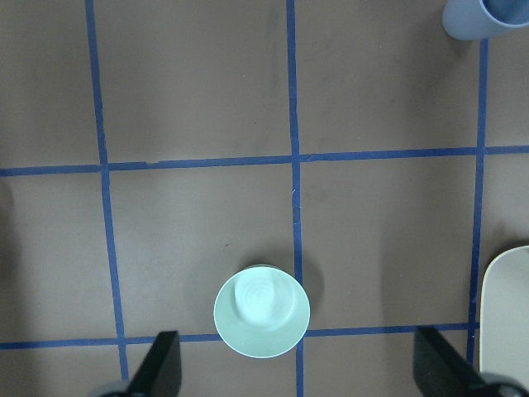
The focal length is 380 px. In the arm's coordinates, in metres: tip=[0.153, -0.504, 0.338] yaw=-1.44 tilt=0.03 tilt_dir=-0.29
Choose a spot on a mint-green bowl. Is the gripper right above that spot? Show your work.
Mint-green bowl: at (260, 311)
Going straight down, the gripper lands at: (274, 223)
Gap right in the picture ≈ -0.021 m
Gap up in the picture ≈ -0.120 m
Picture right, in the arm's axes = (cos(yaw), sin(yaw)) = (cos(-1.44), sin(-1.44)) = (0.130, -0.991)
Picture up, in the arm's axes = (-sin(yaw), cos(yaw)) = (0.991, 0.130)
Move = gap right × picture right + gap up × picture up = -0.021 × (0.130, -0.991) + (-0.120) × (0.991, 0.130) = (-0.122, 0.005) m
Goal = tip + move = (0.153, -0.504) + (-0.122, 0.005) = (0.031, -0.499) m
Distance to move = √((-0.122)² + 0.005²) = 0.122 m
Lined up (within 0.02 m)? 0.122 ≥ 0.02, so no
